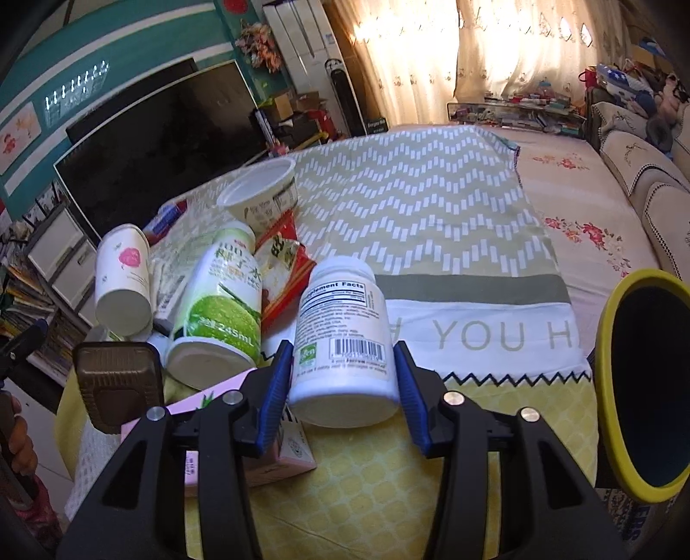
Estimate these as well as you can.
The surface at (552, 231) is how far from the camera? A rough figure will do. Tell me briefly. 78cm.
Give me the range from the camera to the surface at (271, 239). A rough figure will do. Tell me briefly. Estimated at 23cm.
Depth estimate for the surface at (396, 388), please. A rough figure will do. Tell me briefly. 9cm from the camera.
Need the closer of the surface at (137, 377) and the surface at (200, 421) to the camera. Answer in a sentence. I'd say the surface at (200, 421).
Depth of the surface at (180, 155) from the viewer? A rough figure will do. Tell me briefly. Depth: 134cm.
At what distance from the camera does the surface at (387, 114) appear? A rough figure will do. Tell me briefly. Somewhere near 234cm.
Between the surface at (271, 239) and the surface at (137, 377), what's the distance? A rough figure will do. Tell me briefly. Somewhere around 16cm.
